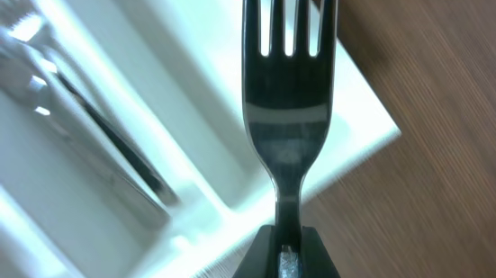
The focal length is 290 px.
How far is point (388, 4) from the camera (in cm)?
21.9
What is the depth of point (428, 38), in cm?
22.3
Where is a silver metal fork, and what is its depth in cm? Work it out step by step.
Pixel: (286, 80)
Edges: (243, 108), (330, 112)
Apparent size = sqrt((330 - 243)^2 + (112 - 108)^2) = 87 px
Physical size: about 2.6 cm
Distance = focal length * physical size / apparent size = 290 * 2.6 / 87 = 8.7 cm
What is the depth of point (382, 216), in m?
0.237
